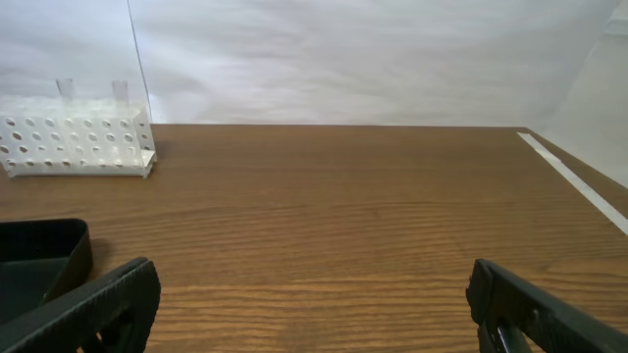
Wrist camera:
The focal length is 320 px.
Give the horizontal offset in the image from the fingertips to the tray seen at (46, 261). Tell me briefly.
It comes to 26.7 cm to the left.

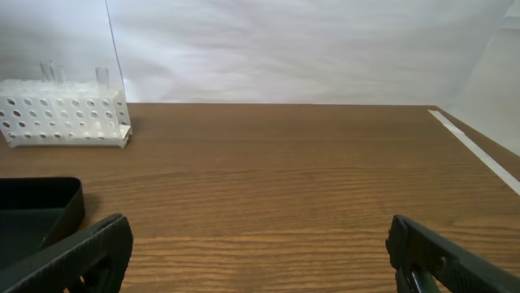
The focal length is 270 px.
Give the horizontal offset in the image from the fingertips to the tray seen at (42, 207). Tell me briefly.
It comes to 26.7 cm to the left.

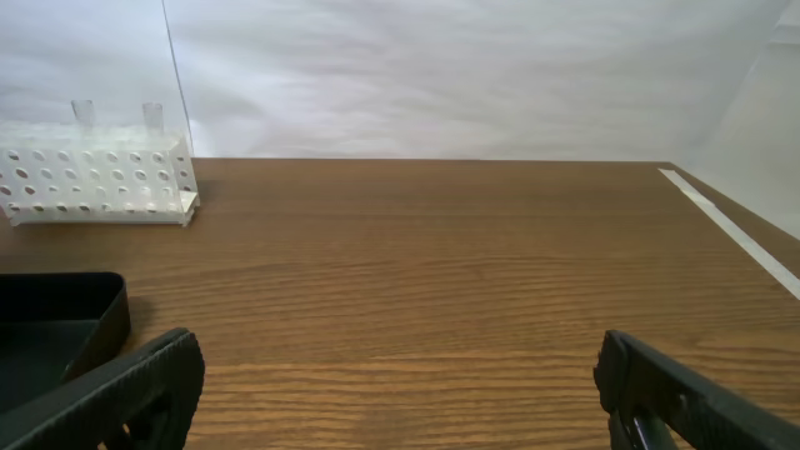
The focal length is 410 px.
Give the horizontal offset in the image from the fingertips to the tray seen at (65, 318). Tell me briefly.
It comes to 26.4 cm to the left.

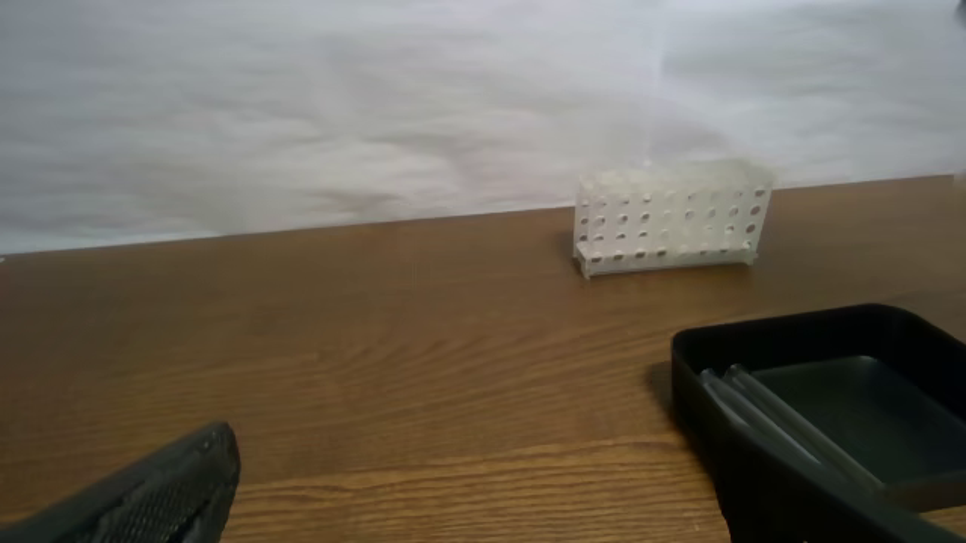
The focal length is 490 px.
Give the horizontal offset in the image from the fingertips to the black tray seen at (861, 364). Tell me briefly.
It comes to 27.5 cm to the right.

